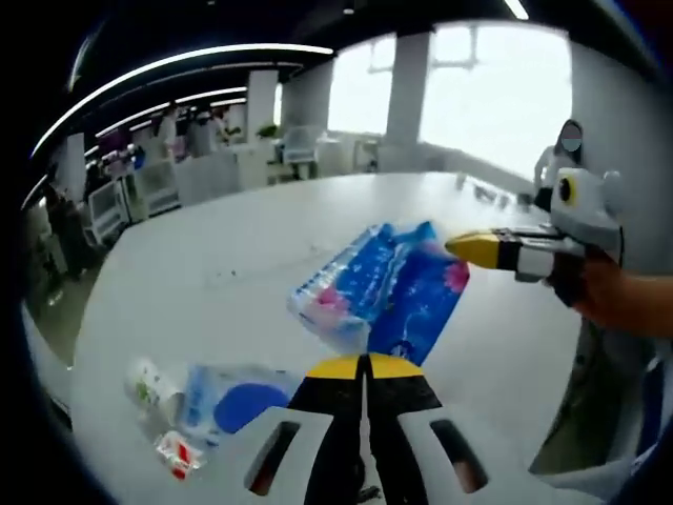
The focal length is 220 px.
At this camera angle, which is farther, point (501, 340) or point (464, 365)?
point (501, 340)

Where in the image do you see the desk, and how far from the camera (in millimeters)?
(242, 242), 526 millimeters

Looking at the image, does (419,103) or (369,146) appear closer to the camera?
(419,103)

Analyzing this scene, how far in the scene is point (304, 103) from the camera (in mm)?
4212

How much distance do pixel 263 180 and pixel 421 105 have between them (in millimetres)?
2274

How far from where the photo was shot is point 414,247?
0.181 m

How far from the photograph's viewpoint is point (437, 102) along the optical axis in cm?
202.2

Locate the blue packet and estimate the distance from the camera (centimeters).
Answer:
(384, 295), 15.7 centimeters

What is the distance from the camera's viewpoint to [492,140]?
5.650 feet

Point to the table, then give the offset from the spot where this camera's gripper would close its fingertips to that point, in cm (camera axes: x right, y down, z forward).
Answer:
[211,263], offset (-33.9, -4.1, 31.8)

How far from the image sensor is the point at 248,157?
7.986 feet

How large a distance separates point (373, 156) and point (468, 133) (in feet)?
4.219

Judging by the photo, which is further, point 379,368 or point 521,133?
point 521,133

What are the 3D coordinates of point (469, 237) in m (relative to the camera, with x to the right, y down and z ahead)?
(0.100, -0.020, 0.182)

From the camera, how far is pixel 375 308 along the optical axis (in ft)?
0.494

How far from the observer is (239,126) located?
4.191m

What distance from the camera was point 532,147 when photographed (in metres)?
1.396

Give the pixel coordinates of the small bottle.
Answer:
(154, 390)

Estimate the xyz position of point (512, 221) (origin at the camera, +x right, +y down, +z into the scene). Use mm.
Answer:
(713, -175, 844)

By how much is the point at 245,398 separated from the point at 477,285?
48.7 cm

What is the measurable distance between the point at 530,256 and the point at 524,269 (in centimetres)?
1.4
